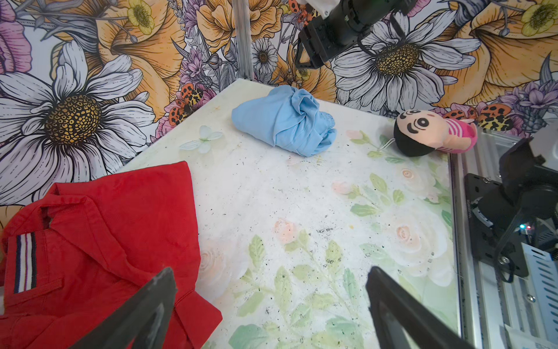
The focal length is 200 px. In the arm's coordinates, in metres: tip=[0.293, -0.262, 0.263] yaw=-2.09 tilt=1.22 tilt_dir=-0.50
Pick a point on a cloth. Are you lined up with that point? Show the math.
Cloth: at (283, 118)
Going straight down, the gripper lands at: (278, 336)
Error right in the picture ≈ 0.027 m
Error up in the picture ≈ 0.385 m
Picture right, in the arm's axes = (cos(yaw), sin(yaw)) = (cos(-2.09), sin(-2.09)) = (-0.496, -0.868)
Picture up, in the arm's axes = (-sin(yaw), cos(yaw)) = (0.868, -0.496)
Move = error right · picture right + error up · picture up = 0.027 · (-0.496, -0.868) + 0.385 · (0.868, -0.496) = (0.321, -0.214) m
New position = tip + move = (0.293, -0.262) + (0.321, -0.214) = (0.614, -0.476) m
Distance to move = √(0.321² + (-0.214)²) = 0.386 m
Lined up (within 0.02 m)? 0.386 ≥ 0.02, so no
